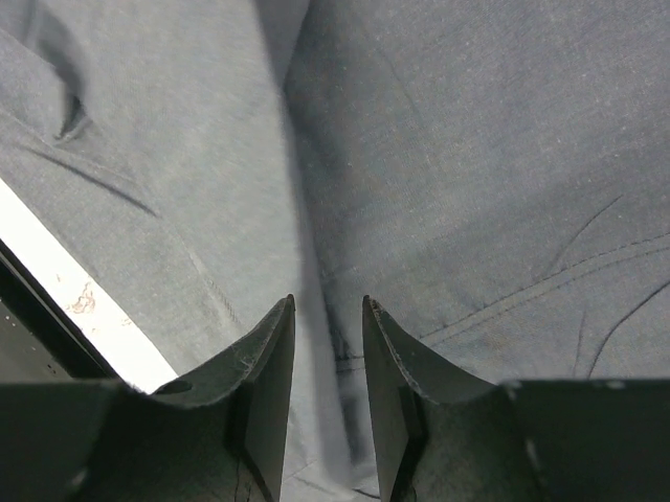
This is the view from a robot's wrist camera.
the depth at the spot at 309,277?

188 millimetres

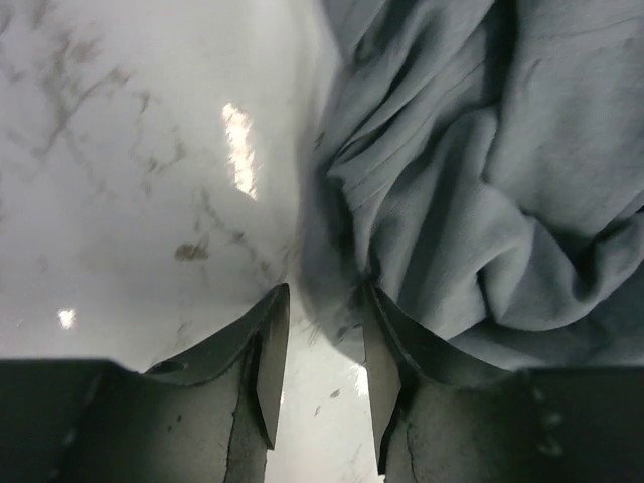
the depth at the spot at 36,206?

100 millimetres

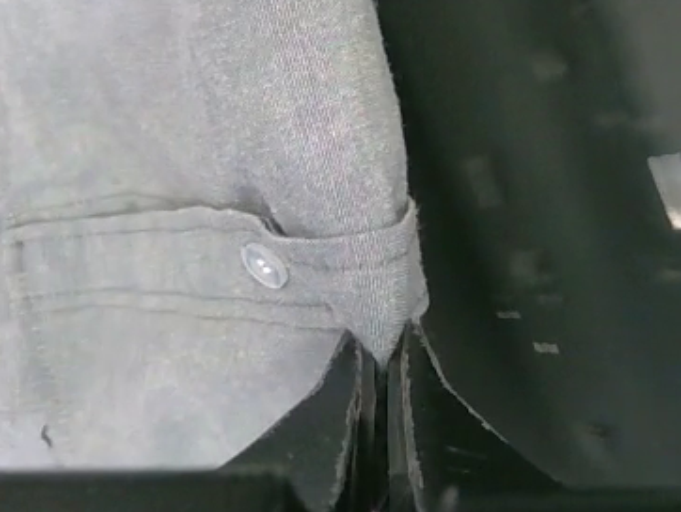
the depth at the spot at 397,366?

119 millimetres

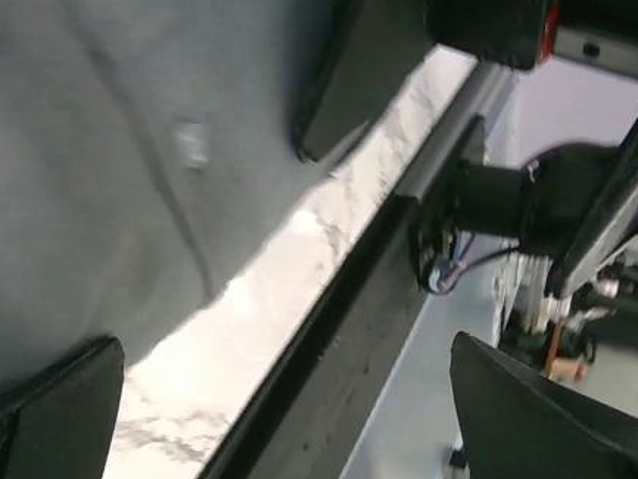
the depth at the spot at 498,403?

115 millimetres

